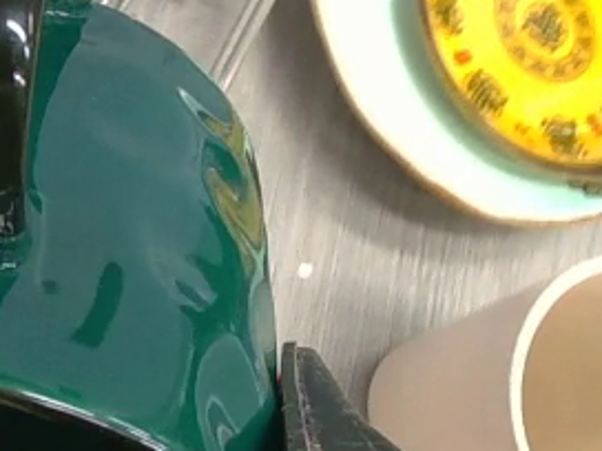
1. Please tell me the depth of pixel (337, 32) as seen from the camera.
roughly 13.8 inches
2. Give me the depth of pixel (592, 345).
roughly 12.6 inches
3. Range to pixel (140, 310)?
roughly 3.8 inches
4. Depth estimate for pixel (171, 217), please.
roughly 4.4 inches
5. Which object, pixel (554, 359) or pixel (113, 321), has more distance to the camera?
pixel (554, 359)
